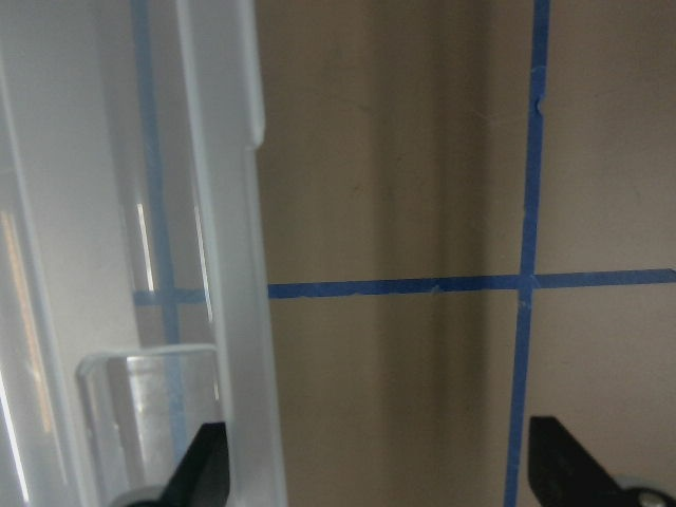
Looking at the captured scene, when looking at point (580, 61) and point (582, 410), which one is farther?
point (582, 410)

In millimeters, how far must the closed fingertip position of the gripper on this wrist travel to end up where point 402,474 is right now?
231

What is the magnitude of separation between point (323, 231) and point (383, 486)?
19.7 cm

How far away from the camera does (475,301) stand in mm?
336

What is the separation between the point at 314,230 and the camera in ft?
1.043

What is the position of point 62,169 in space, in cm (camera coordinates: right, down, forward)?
(-16.8, -5.1, 29.8)

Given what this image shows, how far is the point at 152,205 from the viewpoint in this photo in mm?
307

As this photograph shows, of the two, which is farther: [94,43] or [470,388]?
[470,388]

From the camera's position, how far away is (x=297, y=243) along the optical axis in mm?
319

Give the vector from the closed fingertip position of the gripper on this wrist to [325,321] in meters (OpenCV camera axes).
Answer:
(-0.021, -0.012, 0.172)

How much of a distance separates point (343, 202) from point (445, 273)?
8.4cm

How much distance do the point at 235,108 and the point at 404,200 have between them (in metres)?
0.119

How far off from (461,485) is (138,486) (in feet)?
0.754

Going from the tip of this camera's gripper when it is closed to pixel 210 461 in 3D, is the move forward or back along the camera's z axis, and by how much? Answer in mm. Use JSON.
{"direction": "back", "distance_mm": 35}

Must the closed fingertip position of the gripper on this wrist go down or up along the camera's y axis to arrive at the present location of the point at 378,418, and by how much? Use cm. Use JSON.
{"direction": "down", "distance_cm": 6.0}

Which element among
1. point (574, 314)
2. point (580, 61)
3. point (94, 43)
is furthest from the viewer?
point (574, 314)

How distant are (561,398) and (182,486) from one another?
12.57 inches

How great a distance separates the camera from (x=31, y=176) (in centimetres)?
29.7

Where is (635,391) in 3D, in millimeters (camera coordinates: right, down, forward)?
(217, 102, 360)

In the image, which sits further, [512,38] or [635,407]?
[635,407]

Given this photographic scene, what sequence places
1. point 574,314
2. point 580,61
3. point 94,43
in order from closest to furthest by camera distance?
1. point 94,43
2. point 580,61
3. point 574,314

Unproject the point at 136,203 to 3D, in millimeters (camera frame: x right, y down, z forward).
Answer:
(-127, -31, 306)

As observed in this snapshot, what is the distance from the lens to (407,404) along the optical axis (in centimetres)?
35.0

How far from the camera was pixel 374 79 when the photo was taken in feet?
0.984

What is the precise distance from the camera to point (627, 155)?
12.64 inches

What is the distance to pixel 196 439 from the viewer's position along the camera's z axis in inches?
5.27

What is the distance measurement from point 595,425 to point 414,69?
28.8cm
